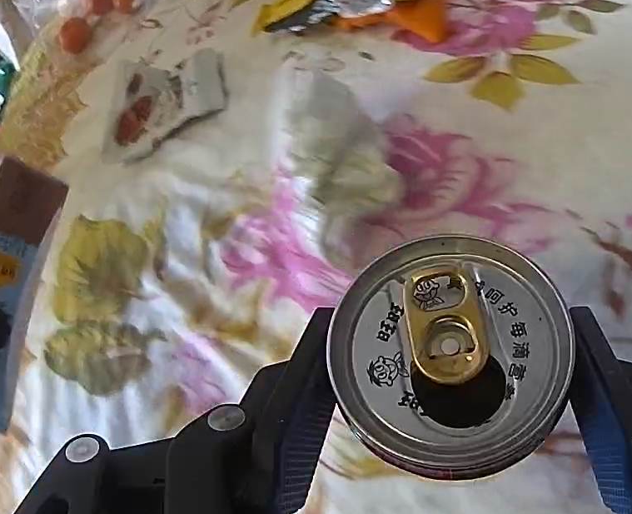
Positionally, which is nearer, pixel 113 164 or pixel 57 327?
pixel 57 327

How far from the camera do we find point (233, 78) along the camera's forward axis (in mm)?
363

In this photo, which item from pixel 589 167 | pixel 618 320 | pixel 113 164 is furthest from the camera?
pixel 113 164

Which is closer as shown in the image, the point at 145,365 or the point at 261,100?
the point at 145,365

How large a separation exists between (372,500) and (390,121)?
0.20 meters

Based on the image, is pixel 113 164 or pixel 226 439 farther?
pixel 113 164

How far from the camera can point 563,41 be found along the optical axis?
25.7cm

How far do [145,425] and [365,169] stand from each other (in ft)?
0.62

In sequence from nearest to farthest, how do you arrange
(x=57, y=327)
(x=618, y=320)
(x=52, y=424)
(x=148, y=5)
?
1. (x=618, y=320)
2. (x=52, y=424)
3. (x=57, y=327)
4. (x=148, y=5)

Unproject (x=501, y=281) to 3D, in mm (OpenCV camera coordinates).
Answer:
(35, 5, 92)

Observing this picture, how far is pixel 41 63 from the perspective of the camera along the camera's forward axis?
53.0 centimetres

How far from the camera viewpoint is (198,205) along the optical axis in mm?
321

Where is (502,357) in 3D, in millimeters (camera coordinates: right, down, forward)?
(33, 19, 87)

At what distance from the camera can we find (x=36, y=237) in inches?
7.72

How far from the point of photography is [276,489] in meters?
0.07

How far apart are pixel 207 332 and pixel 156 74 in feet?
0.68

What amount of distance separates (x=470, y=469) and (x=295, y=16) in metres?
0.31

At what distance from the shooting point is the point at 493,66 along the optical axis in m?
0.27

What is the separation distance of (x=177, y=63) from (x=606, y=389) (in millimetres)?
373

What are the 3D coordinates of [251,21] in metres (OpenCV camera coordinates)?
(-0.060, -0.186, 0.386)

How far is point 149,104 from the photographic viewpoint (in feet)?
1.22

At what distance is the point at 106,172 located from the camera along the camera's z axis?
37.9cm

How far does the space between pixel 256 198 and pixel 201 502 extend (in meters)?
0.25
